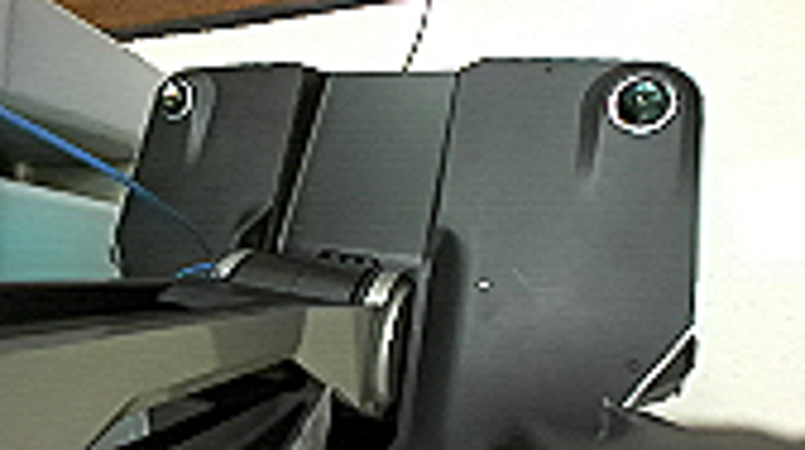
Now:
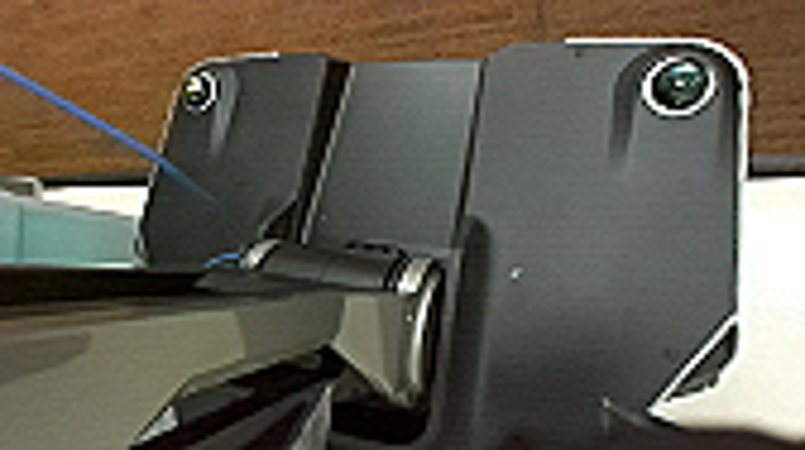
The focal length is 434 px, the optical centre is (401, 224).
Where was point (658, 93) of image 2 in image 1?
[623, 111]
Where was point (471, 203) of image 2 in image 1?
[443, 214]
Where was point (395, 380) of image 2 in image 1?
[361, 391]
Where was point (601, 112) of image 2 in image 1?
[568, 128]
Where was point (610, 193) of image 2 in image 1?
[577, 207]
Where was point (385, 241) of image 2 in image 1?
[359, 251]
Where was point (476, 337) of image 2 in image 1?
[446, 347]
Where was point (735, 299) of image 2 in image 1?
[693, 310]
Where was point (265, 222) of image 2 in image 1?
[239, 232]
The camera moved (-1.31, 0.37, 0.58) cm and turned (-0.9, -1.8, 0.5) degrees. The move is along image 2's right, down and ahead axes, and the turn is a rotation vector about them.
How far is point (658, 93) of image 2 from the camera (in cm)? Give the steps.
Same point in image 1: (623, 111)
Lens distortion: small
With the camera's turn undone = (623, 111) rotated by (0.9, 1.8, -0.5) degrees = (640, 100)
Disparity in x = 640 - 658 = -18 px
Pixels from centre = 640 - 401 = 239 px
Depth = (focal length · move right - pixels from centre · move ahead) / disparity = (434 · (-1.31) - 239 · 0.58) / (-18) = (-568.54 - 138.62) / (-18) = -707.16 / (-18) = 39.3 cm
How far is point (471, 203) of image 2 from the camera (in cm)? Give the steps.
Same point in image 1: (443, 214)
Lens distortion: small
With the camera's turn undone = (443, 214) rotated by (0.9, 1.8, -0.5) degrees = (457, 207)
Disparity in x = 457 - 471 = -14 px
Pixels from centre = 457 - 401 = 56 px
Depth = (focal length · move right - pixels from centre · move ahead) / disparity = (434 · (-1.31) - 56 · 0.58) / (-14) = (-568.54 - 32.48) / (-14) = -601.02 / (-14) = 42.9 cm
